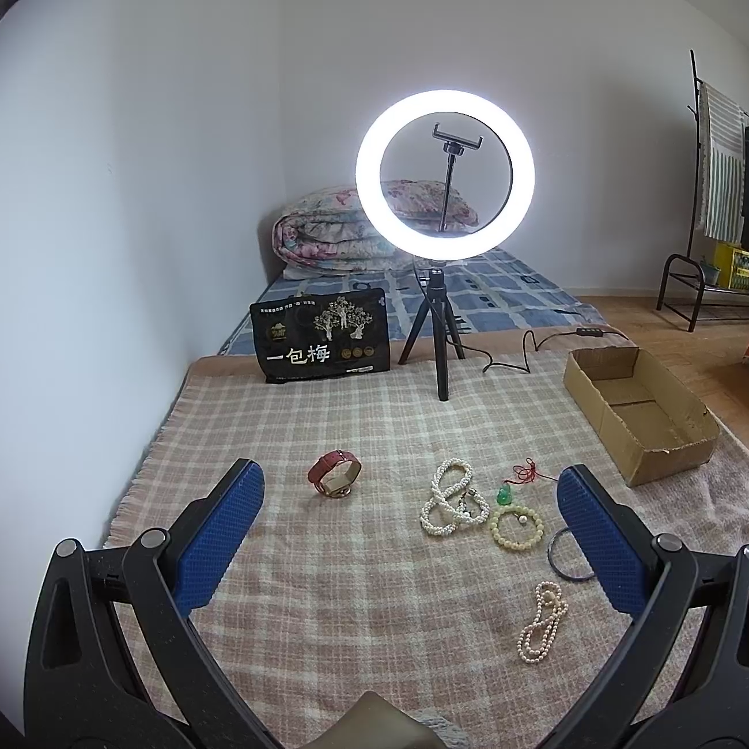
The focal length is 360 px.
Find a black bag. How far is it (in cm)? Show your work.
Pixel: (311, 336)
Opposite edges: (254, 343), (387, 328)
Span in pixels = sqrt((387 - 254)^2 + (343 - 328)^2) = 134 px
Actual span: about 23.5 cm
Depth = focal length * actual span / span in pixels = 360 * 23.5 / 134 = 63.1 cm
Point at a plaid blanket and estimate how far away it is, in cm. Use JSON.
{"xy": [336, 599], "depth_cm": 28.0}
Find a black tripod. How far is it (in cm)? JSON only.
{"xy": [435, 302], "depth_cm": 56.3}
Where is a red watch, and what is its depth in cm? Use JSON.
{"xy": [336, 487], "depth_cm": 39.9}
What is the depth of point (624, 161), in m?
1.538
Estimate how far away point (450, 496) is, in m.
0.394
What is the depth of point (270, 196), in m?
1.236
